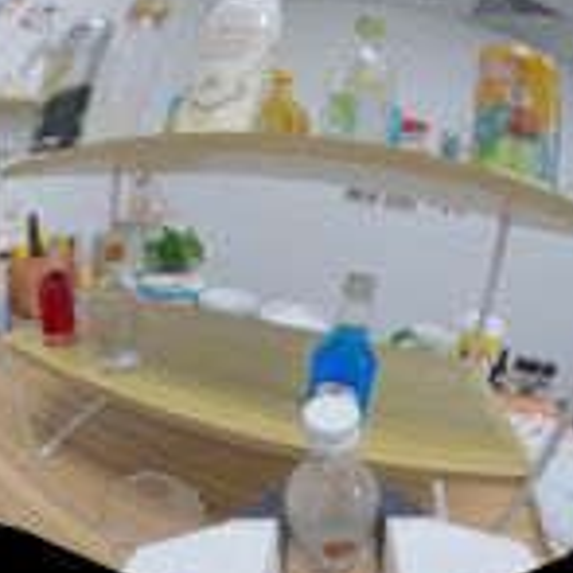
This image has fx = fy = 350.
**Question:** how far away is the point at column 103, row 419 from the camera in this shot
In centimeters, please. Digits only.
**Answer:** 39.7

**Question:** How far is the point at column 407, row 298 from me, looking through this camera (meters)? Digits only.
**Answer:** 1.958

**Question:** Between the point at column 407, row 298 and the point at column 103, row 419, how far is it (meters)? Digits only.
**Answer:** 1.847

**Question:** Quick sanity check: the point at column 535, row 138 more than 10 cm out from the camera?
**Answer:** Yes

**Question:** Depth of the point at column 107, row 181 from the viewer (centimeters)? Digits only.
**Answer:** 128.8

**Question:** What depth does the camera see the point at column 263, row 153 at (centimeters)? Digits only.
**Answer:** 15.7

